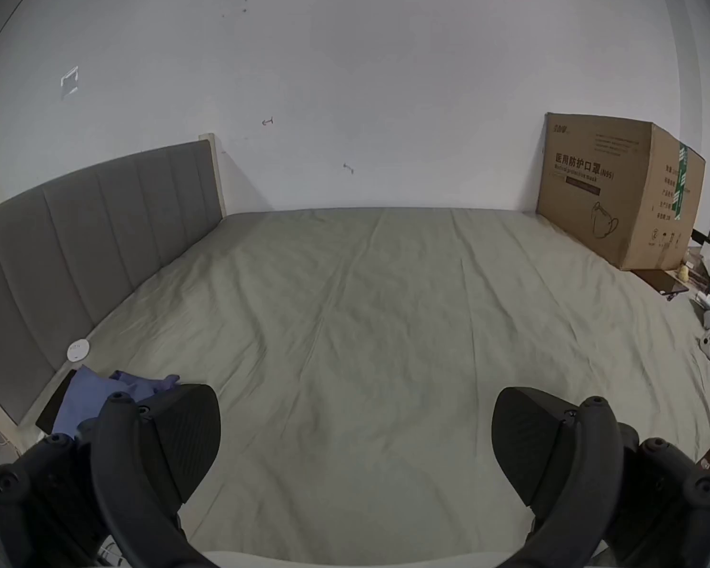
Can you tell if the point at (263, 367) is more than 30 centimetres away from the camera? Reply YES or NO.
=> YES
Can you tell if the point at (265, 221) is more than 40 centimetres away from the camera? Reply YES or NO.
=> YES
Can you tell if the point at (359, 372) is more than 20 centimetres away from the camera? Reply YES or NO.
=> YES
Can you tell if the point at (548, 106) is more than 40 centimetres away from the camera? Reply YES or NO.
=> YES
Can you tell if the point at (478, 181) is more than 50 centimetres away from the camera? Reply YES or NO.
=> YES
Can you tell if the point at (245, 212) is more than 200 centimetres away from the camera? Reply YES or NO.
=> NO
If you measured straight from the point at (548, 106) to the point at (265, 221) with a ruler, what would you get?
=> Close to 138.0 centimetres.
Estimate depth: the point at (438, 184).
=> Around 109.0 centimetres.
